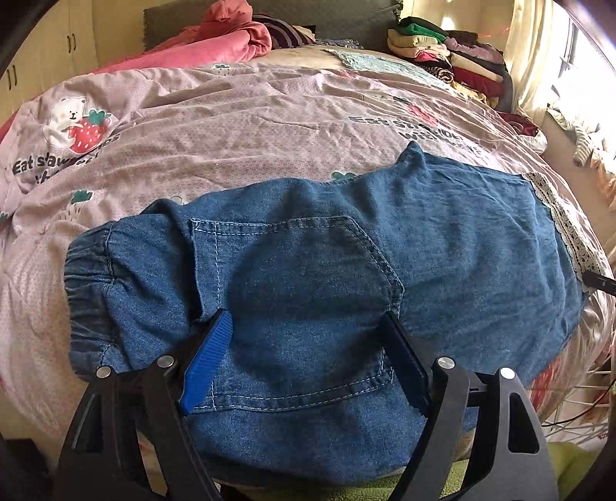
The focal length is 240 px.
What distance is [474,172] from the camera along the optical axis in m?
0.207

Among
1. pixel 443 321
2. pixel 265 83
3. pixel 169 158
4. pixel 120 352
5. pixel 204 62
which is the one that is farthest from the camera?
pixel 204 62

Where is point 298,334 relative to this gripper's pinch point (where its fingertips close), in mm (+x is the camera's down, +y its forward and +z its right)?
(3, -24, -3)

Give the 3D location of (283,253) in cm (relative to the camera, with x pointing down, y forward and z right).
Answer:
(0.0, 11.8, -1.1)

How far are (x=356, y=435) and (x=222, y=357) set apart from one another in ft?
0.233

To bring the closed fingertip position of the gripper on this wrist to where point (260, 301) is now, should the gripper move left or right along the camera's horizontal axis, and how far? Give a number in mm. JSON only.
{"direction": "left", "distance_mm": 21}

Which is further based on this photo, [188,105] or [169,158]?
[188,105]

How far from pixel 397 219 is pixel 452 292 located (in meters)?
0.061

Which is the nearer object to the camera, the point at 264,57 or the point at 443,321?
the point at 443,321

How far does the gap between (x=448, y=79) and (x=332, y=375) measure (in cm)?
185.0

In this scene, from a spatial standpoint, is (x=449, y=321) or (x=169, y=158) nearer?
(x=449, y=321)

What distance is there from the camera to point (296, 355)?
0.101 m

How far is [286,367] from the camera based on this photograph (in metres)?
0.098

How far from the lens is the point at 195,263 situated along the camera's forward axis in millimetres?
101

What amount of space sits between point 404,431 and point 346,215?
12.2cm

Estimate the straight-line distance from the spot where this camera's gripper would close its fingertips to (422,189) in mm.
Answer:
138

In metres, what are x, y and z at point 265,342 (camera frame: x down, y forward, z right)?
(0.041, 0.103, -0.019)

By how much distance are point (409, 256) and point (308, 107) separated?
24.8cm

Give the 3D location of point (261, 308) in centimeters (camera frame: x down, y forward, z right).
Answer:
(2.6, 10.9, -2.1)

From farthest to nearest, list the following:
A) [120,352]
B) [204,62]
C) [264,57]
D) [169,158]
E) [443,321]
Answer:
1. [264,57]
2. [204,62]
3. [169,158]
4. [443,321]
5. [120,352]

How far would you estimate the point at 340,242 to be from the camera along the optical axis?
125 millimetres

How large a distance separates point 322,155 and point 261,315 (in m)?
0.163

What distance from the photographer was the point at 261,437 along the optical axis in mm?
80

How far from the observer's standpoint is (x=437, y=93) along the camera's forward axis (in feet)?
1.497

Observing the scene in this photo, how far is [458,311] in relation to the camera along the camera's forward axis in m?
0.118

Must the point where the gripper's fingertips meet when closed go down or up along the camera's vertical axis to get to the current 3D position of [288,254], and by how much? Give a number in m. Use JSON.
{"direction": "up", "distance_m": 0.034}

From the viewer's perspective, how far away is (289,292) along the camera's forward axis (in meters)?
0.111
